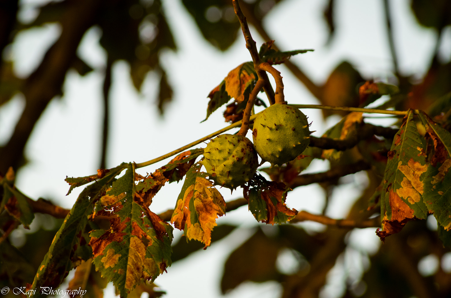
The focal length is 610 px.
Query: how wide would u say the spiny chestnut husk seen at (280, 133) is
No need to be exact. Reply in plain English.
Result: About 5 cm across.
